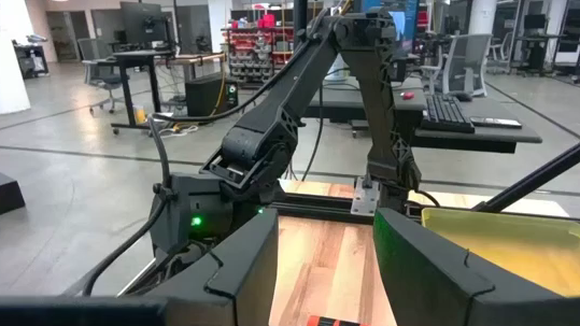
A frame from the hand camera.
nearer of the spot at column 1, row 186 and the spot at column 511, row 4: The spot at column 1, row 186
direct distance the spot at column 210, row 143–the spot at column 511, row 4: 4.7 metres
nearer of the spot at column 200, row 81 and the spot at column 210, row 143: The spot at column 210, row 143
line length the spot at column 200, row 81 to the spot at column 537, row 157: 3.9 metres
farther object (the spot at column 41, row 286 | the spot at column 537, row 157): The spot at column 537, row 157
